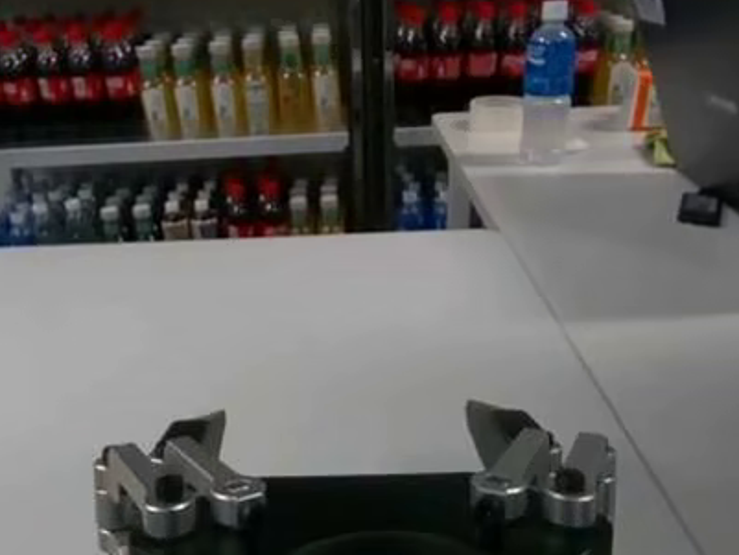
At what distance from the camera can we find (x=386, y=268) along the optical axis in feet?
1.86

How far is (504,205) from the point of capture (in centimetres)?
71.6

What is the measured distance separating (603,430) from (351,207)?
1.06 meters

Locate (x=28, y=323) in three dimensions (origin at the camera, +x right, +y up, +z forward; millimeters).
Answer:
(-282, -38, 486)

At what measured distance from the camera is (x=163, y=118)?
1265 millimetres

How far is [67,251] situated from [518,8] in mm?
1041

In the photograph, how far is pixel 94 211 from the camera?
4.496 feet

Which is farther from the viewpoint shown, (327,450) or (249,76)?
(249,76)

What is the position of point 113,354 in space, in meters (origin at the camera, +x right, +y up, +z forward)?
(-0.193, -0.058, 0.446)

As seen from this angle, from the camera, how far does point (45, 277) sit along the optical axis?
1.840 ft

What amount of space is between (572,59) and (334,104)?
0.58m

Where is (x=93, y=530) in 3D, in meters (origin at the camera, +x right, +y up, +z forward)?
(-0.143, -0.130, 0.304)

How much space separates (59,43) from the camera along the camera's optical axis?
3.982ft

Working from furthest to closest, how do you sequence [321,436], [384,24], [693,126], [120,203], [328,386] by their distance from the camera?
[120,203]
[384,24]
[693,126]
[328,386]
[321,436]

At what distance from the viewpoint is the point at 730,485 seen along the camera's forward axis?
33.2cm

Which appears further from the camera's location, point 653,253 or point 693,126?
point 693,126

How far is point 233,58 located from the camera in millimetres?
1258

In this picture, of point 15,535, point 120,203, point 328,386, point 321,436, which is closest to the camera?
point 15,535

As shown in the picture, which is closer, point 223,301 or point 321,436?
point 321,436

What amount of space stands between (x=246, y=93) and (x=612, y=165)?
750 mm

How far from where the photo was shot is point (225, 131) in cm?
128.4

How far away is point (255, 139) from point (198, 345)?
890 millimetres

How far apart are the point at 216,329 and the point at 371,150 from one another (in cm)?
81.6
